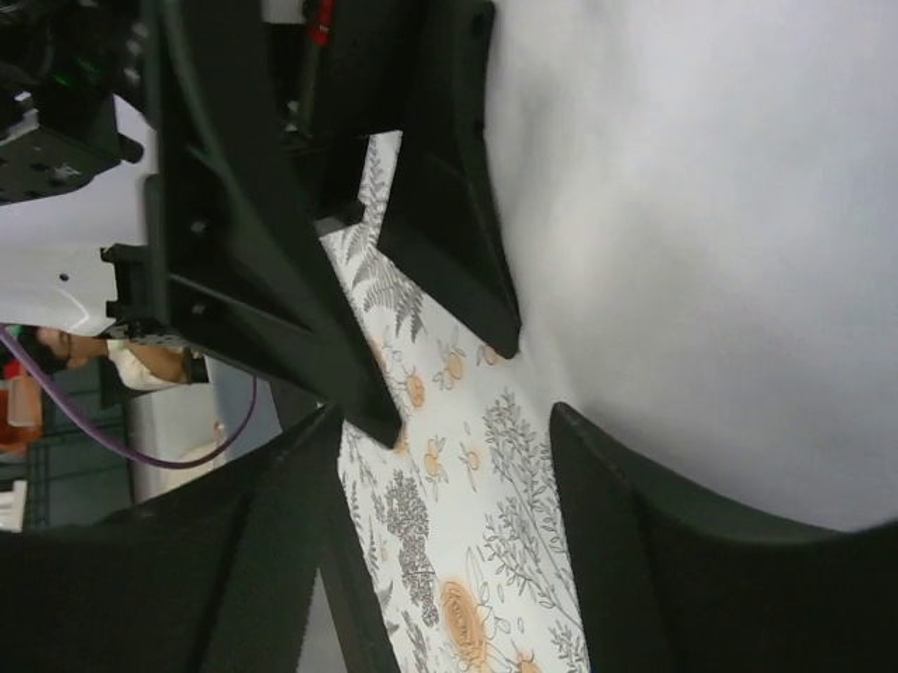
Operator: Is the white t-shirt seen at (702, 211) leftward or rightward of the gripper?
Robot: Right
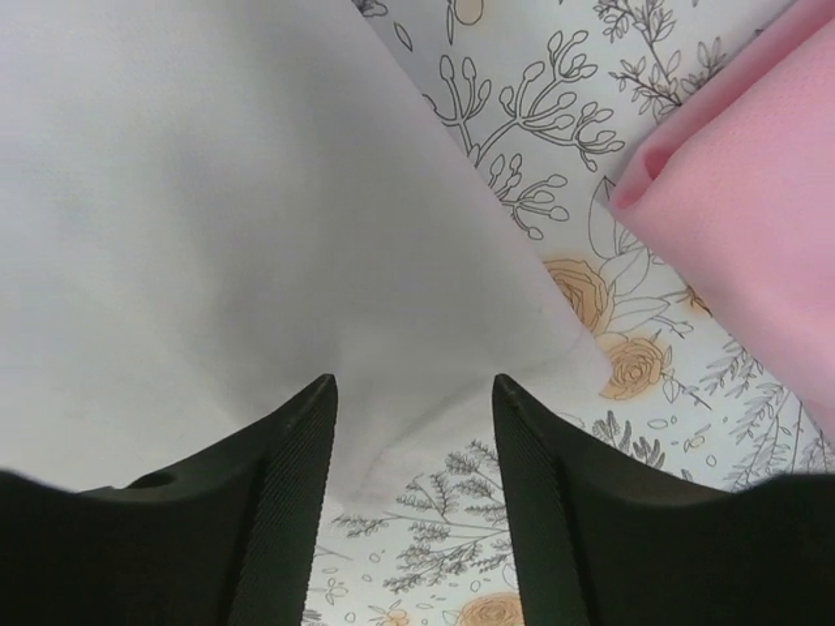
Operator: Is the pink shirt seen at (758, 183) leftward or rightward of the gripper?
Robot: Right
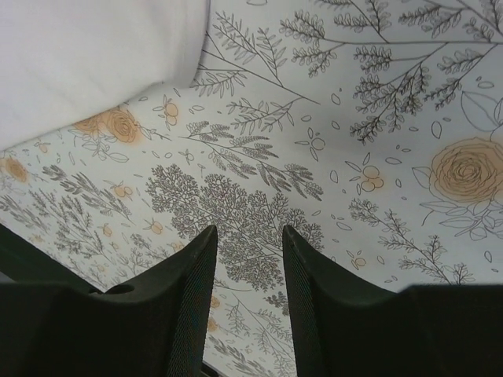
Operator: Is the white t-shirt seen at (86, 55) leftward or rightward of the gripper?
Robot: Left
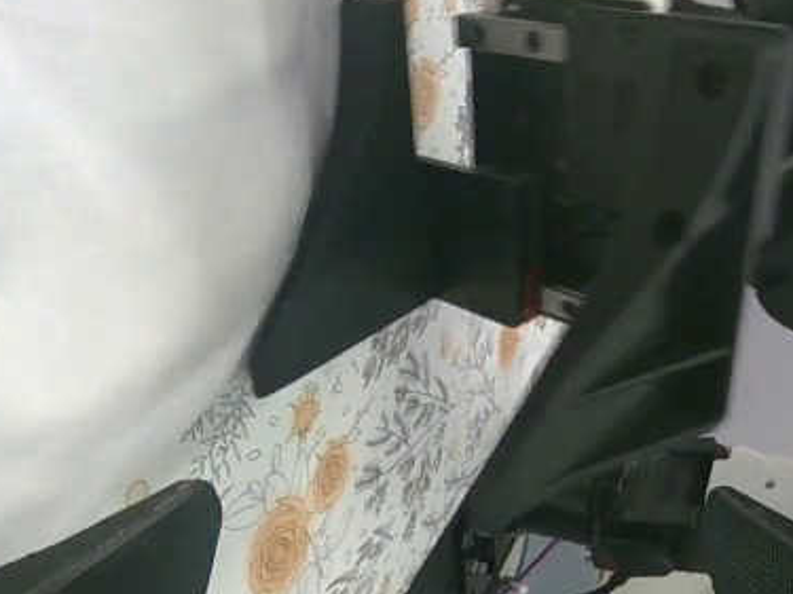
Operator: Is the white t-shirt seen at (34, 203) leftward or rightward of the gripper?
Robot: Left
